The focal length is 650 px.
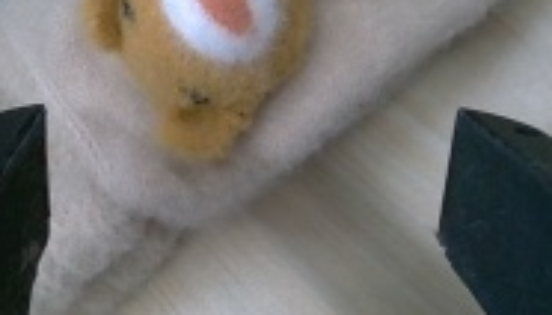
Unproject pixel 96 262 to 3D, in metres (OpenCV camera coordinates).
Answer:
(-0.041, 0.024, 0.145)

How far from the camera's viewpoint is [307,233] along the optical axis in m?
0.15

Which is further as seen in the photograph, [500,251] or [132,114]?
[132,114]

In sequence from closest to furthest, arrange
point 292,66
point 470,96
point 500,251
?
point 500,251
point 292,66
point 470,96

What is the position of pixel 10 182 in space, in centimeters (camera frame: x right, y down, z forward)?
(-3.3, 0.3, 7.6)

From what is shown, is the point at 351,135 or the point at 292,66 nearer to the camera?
the point at 292,66

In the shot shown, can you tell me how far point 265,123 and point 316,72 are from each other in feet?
0.05

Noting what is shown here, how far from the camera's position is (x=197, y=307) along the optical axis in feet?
0.51

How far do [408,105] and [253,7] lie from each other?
5.6 centimetres

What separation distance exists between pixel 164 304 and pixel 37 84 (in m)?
0.06

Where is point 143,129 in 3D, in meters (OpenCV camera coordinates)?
(-0.027, -0.006, 0.130)

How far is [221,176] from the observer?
0.441 ft

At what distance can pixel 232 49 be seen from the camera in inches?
4.40

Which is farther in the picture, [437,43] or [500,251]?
[437,43]

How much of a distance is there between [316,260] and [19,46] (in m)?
0.08

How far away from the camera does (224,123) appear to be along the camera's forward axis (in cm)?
12.1

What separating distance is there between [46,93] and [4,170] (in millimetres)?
68

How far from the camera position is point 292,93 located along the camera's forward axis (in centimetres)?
13.0

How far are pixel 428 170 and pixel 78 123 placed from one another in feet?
0.26

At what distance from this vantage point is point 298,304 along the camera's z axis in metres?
0.15

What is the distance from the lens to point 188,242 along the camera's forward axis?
0.16 m

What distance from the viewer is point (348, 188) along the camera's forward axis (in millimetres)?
153

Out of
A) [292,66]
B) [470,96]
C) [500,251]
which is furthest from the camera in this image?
[470,96]
